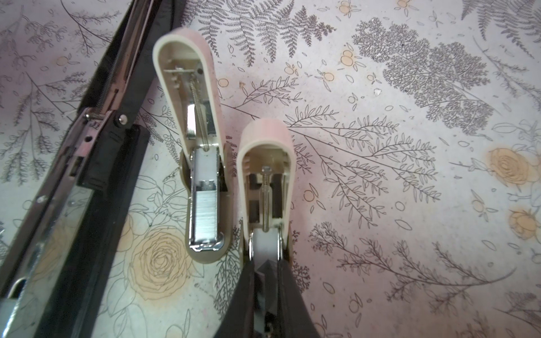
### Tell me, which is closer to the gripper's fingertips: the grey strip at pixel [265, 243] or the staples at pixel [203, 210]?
the grey strip

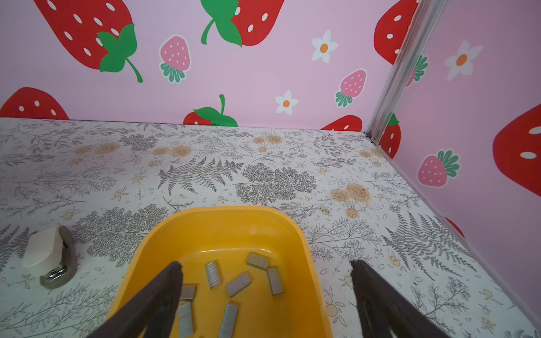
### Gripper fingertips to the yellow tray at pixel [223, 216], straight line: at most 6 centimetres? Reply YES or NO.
NO

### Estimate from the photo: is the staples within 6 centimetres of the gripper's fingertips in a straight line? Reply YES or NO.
NO

